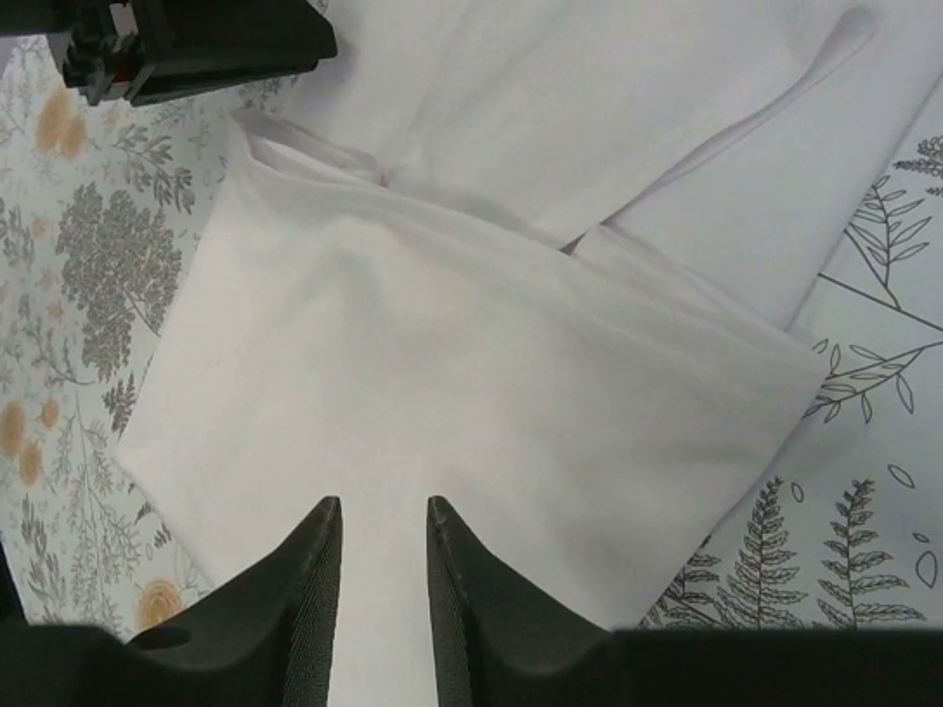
Question: What is the separation between the fingertips and the cloth near x=375, y=347?
1: 28.9 cm
2: 63.0 cm
3: 13.3 cm
Answer: 3

